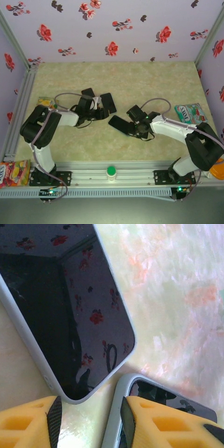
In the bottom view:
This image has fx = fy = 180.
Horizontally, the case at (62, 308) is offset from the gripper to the left.
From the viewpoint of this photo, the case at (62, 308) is 4 inches away.
